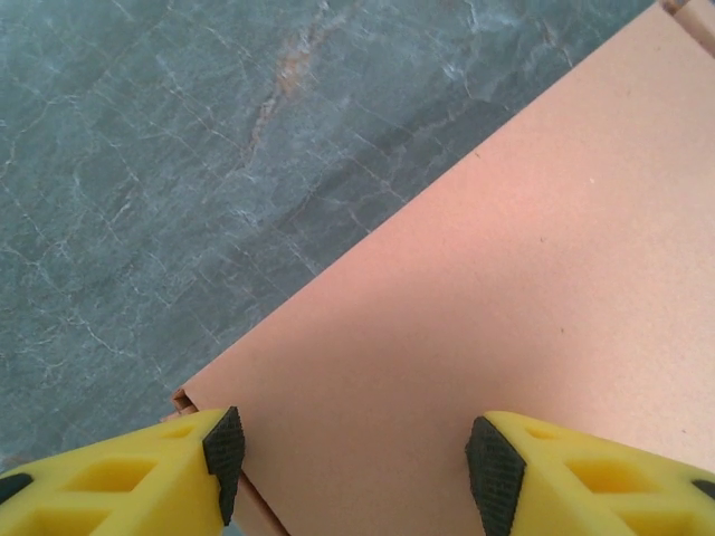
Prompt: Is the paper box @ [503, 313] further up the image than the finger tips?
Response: Yes.

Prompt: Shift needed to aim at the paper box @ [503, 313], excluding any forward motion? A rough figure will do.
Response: About 32 millimetres right and 20 millimetres up.

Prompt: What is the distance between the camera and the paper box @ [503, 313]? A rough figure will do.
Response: 98 millimetres from the camera.

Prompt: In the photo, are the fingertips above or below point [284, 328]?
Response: The fingertips appear below point [284, 328] in the photo.

